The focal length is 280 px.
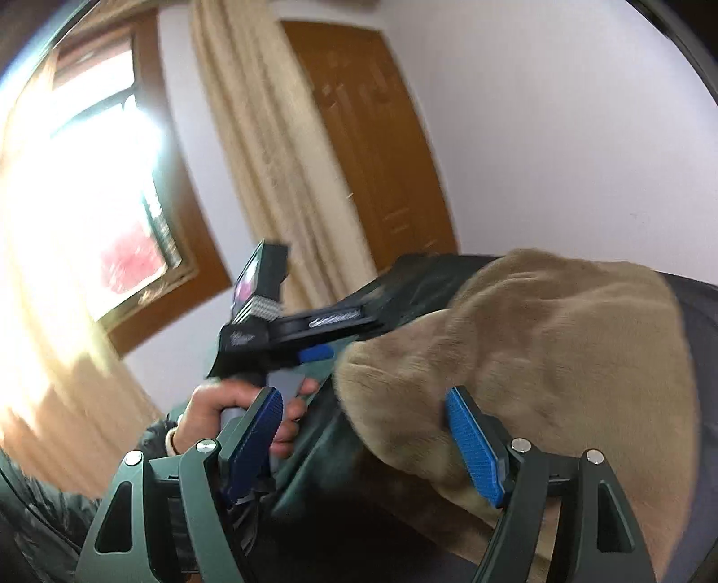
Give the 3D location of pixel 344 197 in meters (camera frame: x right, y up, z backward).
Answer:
(-0.066, 0.408, -0.918)

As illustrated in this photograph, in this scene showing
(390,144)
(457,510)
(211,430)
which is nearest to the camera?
(457,510)

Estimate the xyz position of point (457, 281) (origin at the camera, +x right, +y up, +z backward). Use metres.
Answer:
(0.162, 0.054, -0.455)

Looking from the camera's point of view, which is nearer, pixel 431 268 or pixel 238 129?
pixel 431 268

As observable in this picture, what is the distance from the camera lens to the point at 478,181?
130.9cm

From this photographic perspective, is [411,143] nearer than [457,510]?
No

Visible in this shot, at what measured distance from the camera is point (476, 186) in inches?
52.48

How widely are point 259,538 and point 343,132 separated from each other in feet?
4.245

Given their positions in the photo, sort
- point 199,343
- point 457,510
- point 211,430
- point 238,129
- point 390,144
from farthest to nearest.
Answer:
point 390,144 → point 199,343 → point 238,129 → point 211,430 → point 457,510

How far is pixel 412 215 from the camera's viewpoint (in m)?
1.345

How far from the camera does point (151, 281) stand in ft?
2.611

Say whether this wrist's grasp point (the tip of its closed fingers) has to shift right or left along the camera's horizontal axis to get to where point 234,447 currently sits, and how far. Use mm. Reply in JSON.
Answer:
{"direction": "left", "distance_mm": 41}

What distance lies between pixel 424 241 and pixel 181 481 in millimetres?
1496

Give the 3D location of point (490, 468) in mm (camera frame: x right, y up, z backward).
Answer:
(38, -46, -67)

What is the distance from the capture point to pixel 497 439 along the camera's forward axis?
7.5cm

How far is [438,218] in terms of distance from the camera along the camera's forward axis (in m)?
1.466

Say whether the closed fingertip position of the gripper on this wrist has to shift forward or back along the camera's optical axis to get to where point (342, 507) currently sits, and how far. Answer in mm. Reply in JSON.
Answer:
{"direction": "forward", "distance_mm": 46}

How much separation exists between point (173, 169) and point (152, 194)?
0.399 ft

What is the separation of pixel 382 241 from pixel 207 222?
77.2 centimetres

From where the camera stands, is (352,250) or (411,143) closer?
(352,250)

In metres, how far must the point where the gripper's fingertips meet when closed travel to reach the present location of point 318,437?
0.156

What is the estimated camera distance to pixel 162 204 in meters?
0.739

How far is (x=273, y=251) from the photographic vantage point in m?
0.218

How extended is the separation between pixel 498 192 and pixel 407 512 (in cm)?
152.8

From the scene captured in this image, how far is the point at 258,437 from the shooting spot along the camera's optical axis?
0.087 metres

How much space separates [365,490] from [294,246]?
820mm

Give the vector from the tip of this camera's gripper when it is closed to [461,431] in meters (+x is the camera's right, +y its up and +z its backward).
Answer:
(0.037, -0.010, 0.033)
